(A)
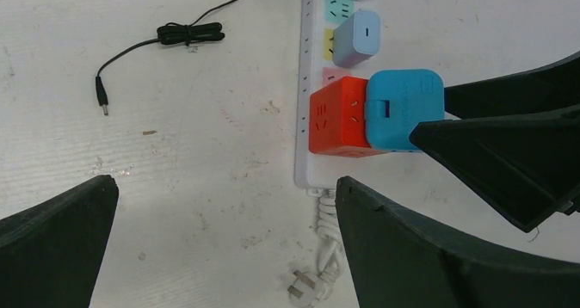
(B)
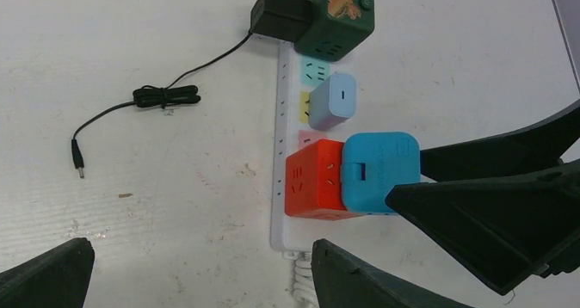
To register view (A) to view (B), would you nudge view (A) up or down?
down
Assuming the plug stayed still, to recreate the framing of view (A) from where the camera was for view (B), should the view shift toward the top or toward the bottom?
toward the bottom
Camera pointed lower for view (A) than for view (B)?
yes
